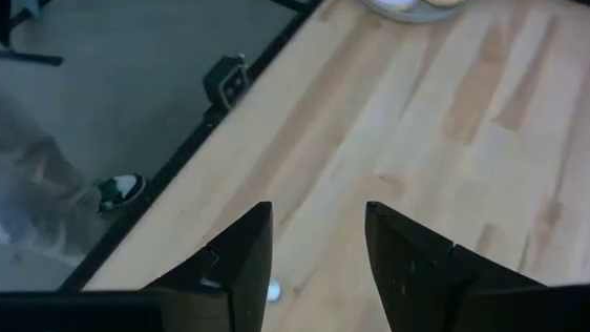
### Along the viewing direction, how far away is the spot at pixel (391, 92)?
440 millimetres

### How far off is the spot at pixel (131, 244) from whoever took this picture?
353 millimetres

### distance from camera to the spot at pixel (441, 331)?
67 millimetres

### As seen in the photo, which lies farther from the camera: the spot at pixel (532, 275) or the spot at pixel (159, 113)?
The spot at pixel (159, 113)

### Depth to the spot at pixel (217, 12), please.
1717 millimetres

### Any idea how far the spot at pixel (131, 244) is from the spot at pixel (159, 113)?
1204 millimetres

